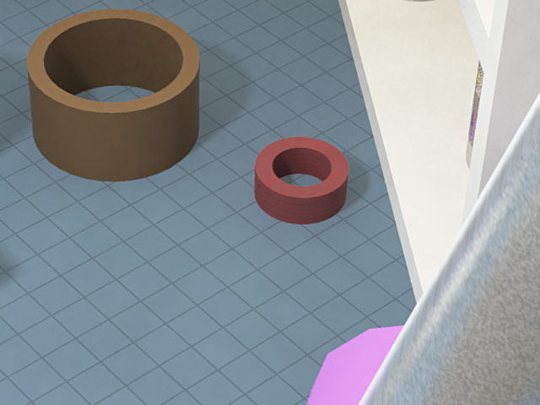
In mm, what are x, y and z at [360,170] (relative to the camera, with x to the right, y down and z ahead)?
(50, -18, 917)

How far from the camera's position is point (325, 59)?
991mm

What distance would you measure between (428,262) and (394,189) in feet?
0.198

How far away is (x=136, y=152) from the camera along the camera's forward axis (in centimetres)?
89.2

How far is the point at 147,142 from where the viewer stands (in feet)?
2.920

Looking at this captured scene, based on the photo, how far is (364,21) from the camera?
0.992 metres

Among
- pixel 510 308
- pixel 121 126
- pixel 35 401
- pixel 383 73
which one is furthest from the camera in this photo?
pixel 383 73

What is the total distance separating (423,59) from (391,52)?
1.9cm

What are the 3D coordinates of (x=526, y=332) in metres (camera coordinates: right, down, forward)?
(0.068, 0.034, 0.442)

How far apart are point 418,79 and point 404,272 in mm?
143

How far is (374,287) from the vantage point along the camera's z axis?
0.849 m

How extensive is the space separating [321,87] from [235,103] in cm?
5.3

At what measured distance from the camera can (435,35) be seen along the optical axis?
985 millimetres

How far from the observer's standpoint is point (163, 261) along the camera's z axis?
33.76 inches

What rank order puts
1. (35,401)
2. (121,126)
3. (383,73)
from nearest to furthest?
(35,401) → (121,126) → (383,73)

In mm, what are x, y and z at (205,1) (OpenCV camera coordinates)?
(-40, -125, 1032)

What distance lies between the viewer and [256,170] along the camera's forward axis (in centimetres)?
88.4

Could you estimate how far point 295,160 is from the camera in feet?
2.972

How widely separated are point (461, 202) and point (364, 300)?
8.0 centimetres

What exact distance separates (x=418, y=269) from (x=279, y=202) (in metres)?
0.087

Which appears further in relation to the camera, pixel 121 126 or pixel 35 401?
pixel 121 126

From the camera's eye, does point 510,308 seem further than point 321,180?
No

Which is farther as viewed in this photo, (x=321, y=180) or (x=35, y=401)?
(x=321, y=180)
